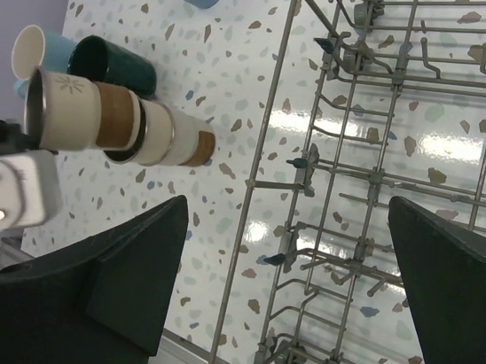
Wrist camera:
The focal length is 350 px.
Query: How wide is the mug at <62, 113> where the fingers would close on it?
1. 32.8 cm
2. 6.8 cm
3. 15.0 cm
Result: 2
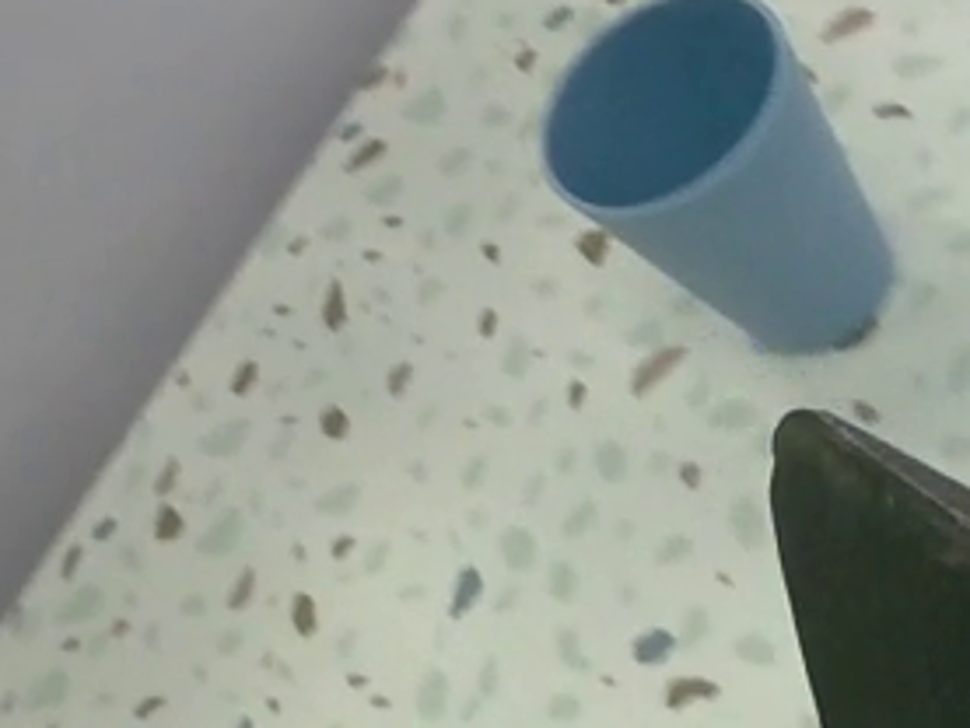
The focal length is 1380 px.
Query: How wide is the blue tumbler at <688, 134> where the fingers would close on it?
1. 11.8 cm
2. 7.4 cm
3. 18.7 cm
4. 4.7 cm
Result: 2
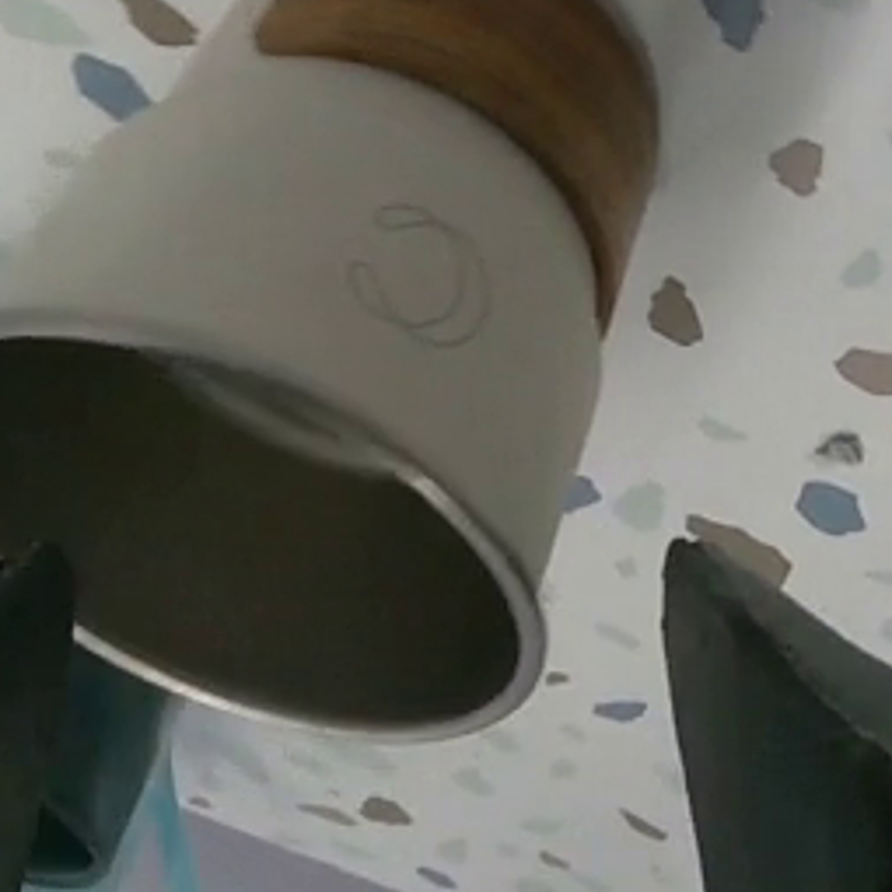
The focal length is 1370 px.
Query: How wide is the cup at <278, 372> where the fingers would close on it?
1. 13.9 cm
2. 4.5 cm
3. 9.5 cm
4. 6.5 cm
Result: 4
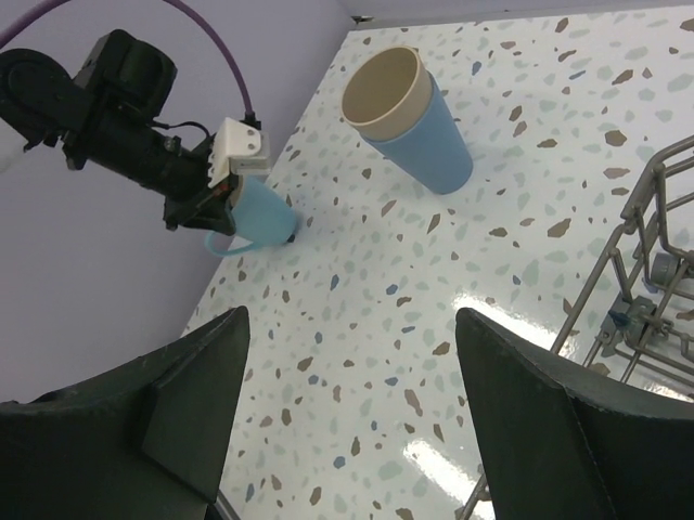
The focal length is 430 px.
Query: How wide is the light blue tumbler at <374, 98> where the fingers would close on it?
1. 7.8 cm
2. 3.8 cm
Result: 1
